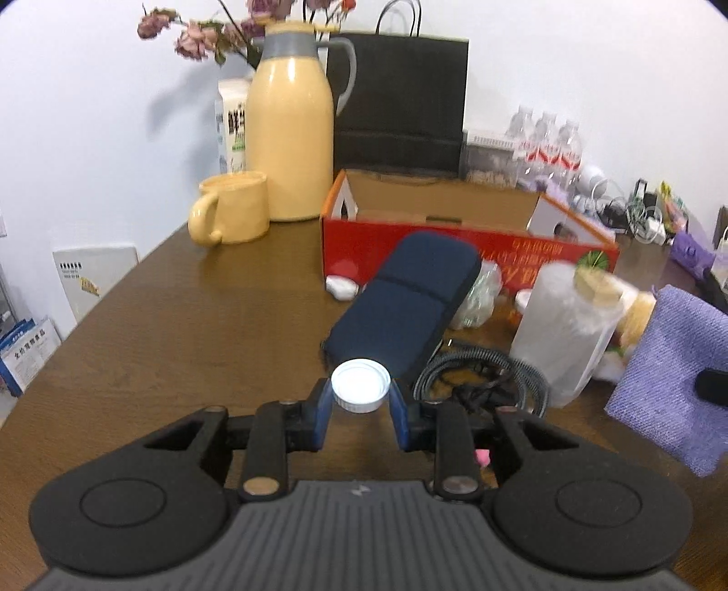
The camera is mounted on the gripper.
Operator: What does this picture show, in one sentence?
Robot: A black robot gripper holds a small round white object above a brown table cluttered with household items.
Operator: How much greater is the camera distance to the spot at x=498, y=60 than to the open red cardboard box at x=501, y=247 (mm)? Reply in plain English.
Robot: In this image, the spot at x=498, y=60 is behind the open red cardboard box at x=501, y=247 by roughly 247 mm.
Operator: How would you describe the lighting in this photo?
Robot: Bright and fairly even
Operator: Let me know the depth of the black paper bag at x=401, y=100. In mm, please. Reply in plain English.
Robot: The camera sees the black paper bag at x=401, y=100 at a depth of 528 mm.
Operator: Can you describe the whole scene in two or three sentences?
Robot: A black two-fingered gripper reaches over a brown wooden table, with a small white disc between its fingertips. On the table are a dark blue case, a coiled black cable-like item, a white cylinder and an open red box, with a yellow mug and a tall yellow jug further back. Behind them are a black bag, clear plastic bottles and some flowers against a pale wall.
